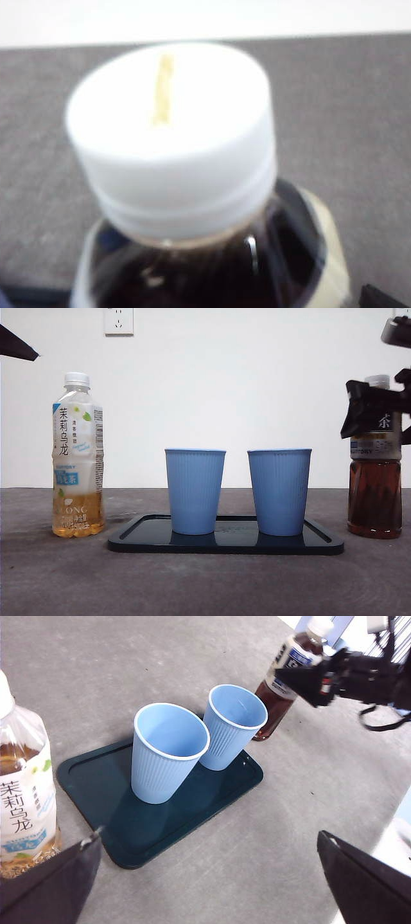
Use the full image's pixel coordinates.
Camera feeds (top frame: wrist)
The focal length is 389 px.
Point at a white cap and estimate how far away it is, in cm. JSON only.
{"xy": [172, 136], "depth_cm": 5.5}
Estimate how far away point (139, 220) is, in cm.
6.3
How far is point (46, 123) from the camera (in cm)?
44.2
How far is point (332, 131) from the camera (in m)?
0.381
